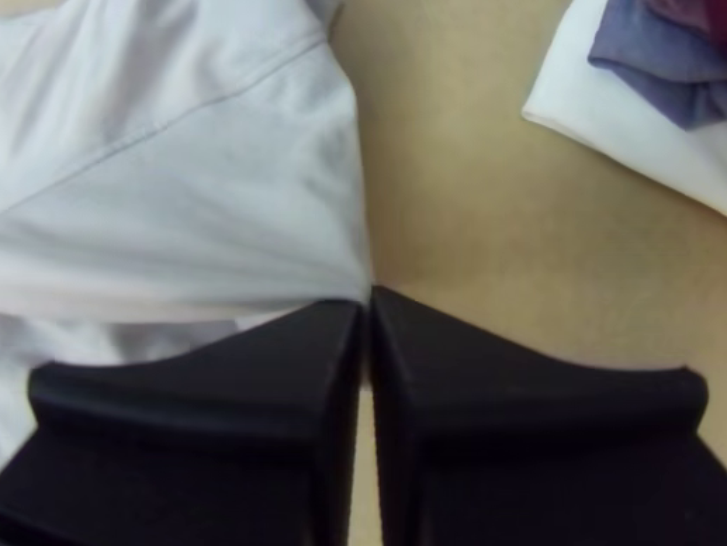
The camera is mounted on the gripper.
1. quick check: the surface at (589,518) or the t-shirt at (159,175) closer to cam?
The surface at (589,518)
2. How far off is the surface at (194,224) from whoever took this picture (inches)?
5.6 in
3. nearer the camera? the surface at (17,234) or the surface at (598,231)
The surface at (17,234)
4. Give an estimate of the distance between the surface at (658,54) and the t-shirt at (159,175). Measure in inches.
6.8 in
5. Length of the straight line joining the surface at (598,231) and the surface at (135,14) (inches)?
7.7 in
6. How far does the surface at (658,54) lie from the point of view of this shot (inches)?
5.0 in
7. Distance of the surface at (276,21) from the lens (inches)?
5.7 in
